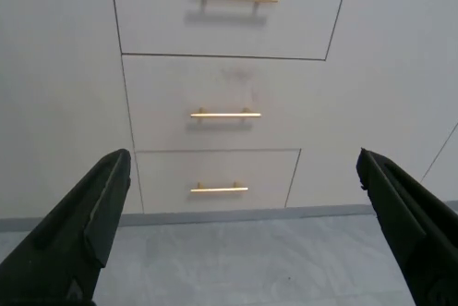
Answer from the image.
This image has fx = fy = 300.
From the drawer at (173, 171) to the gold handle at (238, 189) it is 6.6 inches.
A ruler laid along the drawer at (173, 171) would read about 14.9 inches.
